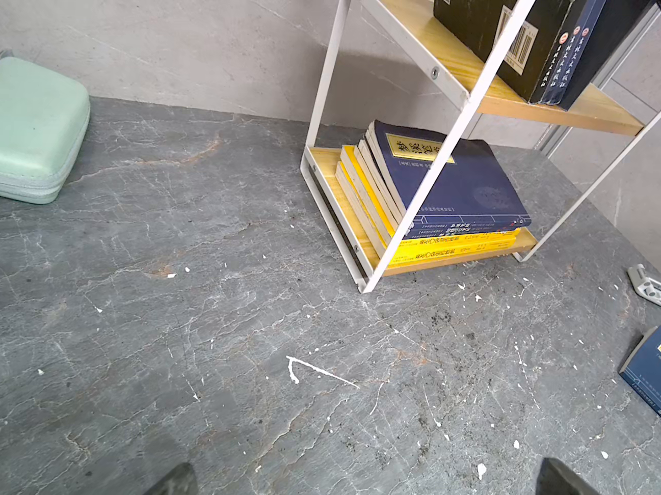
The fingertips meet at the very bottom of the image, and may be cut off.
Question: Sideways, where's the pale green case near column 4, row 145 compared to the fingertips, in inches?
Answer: Just about 11.4 inches to the left.

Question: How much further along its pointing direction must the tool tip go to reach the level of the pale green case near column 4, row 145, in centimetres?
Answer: 23.7 centimetres ahead.

